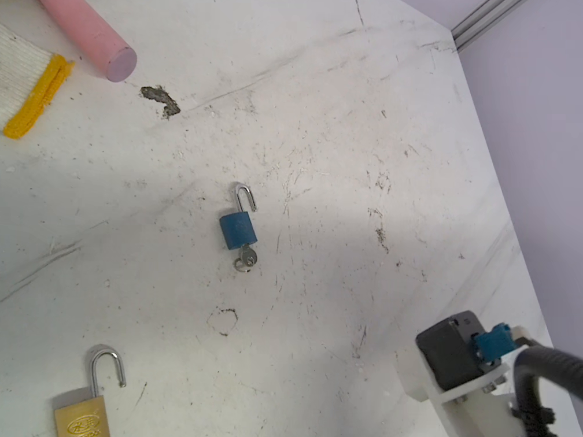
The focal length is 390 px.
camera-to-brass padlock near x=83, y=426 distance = 8 inches
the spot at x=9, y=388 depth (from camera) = 8 inches
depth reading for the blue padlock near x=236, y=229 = 12 inches
